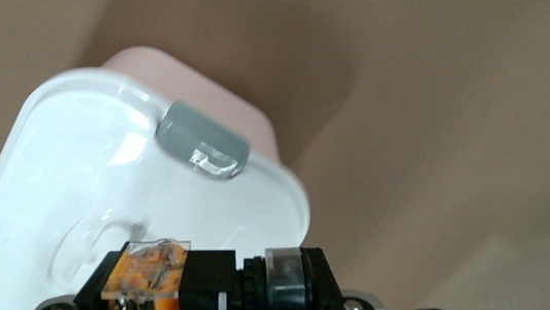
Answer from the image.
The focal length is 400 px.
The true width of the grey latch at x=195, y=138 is 3 centimetres.
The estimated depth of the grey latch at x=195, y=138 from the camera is 27 centimetres.
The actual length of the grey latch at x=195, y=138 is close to 6 centimetres.
